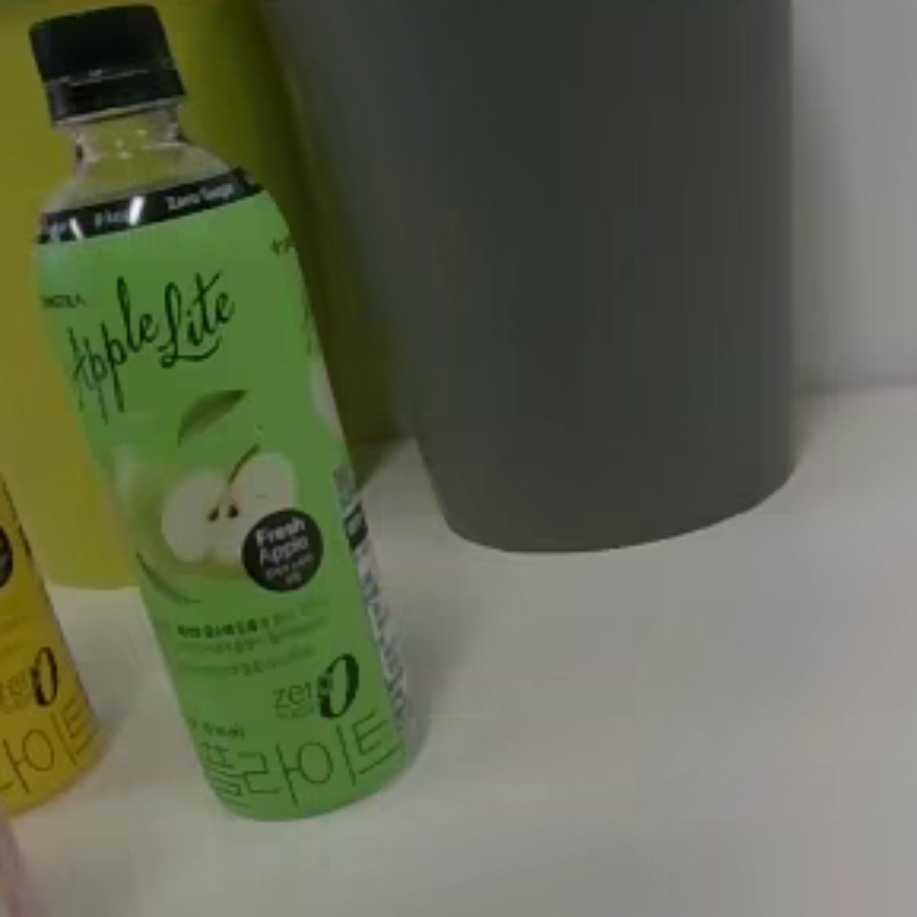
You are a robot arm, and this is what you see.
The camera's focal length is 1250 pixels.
[request] If the green bottle near (220, 458) were nudged toward the picture's centre line, which way would it travel, left or right?
[reply] right
[request] Which vertical edge of the frame is the closest one to the green bottle near (220, 458), left or right?
[reply] left
